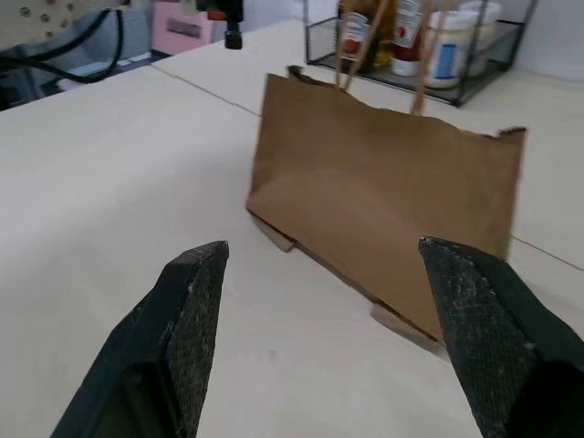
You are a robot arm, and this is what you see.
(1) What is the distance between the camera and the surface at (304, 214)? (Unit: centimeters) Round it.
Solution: 31 centimeters.
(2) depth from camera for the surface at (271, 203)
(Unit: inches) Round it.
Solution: 13 inches.
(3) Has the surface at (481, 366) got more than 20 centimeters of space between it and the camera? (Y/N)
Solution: N.
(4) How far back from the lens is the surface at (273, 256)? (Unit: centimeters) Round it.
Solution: 32 centimeters.
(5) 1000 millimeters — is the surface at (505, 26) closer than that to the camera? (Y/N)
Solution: Y.
